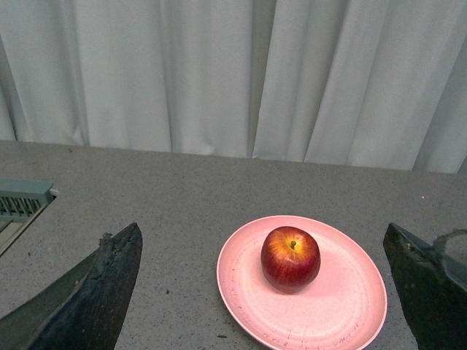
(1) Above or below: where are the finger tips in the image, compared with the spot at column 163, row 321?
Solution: above
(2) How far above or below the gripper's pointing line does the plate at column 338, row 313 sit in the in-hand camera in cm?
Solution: down by 27
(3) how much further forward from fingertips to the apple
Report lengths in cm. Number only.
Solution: 19
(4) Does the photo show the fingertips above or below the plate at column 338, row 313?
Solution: above
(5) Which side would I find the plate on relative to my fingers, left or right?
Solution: right
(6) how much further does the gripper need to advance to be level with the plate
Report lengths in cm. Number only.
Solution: 16
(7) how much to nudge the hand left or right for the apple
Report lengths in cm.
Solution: right by 6
